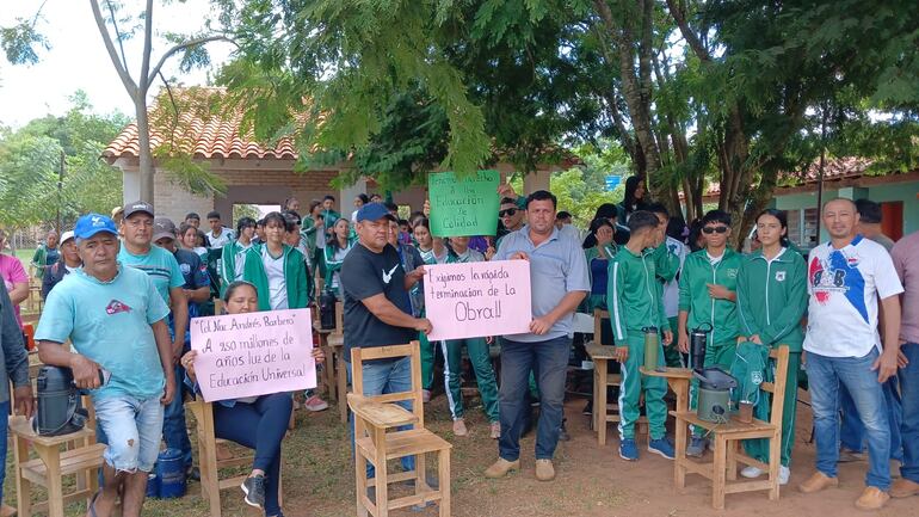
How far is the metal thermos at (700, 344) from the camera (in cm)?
488.3
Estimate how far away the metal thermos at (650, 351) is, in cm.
489.5
